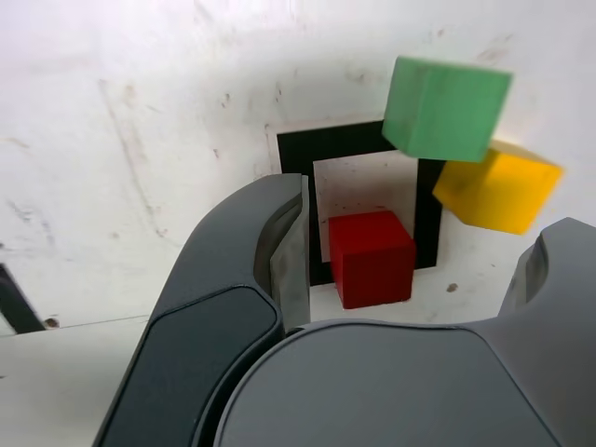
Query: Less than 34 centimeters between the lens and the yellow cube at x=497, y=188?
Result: Yep
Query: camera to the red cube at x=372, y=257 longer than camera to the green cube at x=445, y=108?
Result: Yep
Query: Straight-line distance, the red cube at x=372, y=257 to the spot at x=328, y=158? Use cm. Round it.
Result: Straight line: 6 centimeters.
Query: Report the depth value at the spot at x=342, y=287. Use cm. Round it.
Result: Roughly 19 centimeters from the viewpoint.
